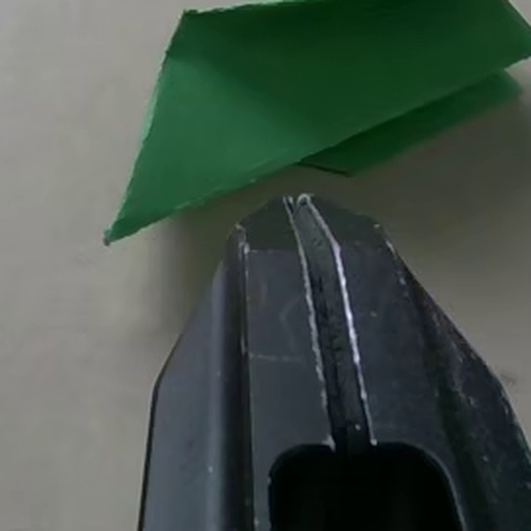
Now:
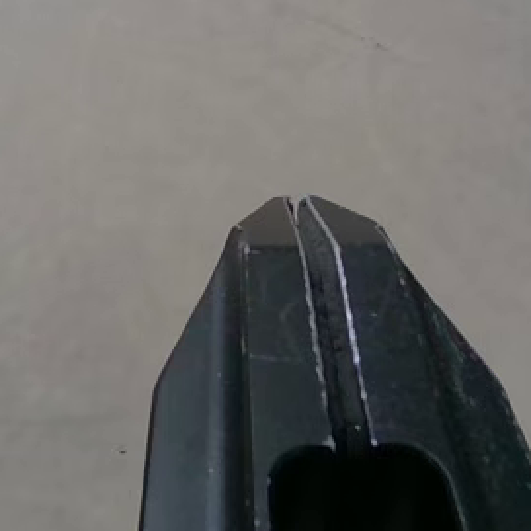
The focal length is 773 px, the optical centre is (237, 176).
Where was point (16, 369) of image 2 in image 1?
[102, 294]
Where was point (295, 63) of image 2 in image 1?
hidden
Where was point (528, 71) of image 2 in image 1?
out of view
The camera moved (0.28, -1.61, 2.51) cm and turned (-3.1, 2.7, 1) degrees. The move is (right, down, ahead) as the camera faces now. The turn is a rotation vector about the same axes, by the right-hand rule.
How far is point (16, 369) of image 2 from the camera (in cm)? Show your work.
Same point in image 1: (102, 294)
Lens distortion: small
With the camera's turn undone = (102, 294) rotated by (3.1, -2.7, -1) degrees = (67, 255)
Parallax in y = 255 - 369 = -114 px
Pixels from centre = 255 - 176 = 79 px
Depth = (focal length * move down - pixels from centre * move ahead) / parallax = (773 * (-1.61) - 79 * 2.51) / (-114) = (-1244.53 - 198.29) / (-114) = -1442.82 / (-114) = 12.7 cm
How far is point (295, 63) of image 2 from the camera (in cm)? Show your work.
Same point in image 1: hidden, so can't triangulate
Depth ≈ 17.3 cm
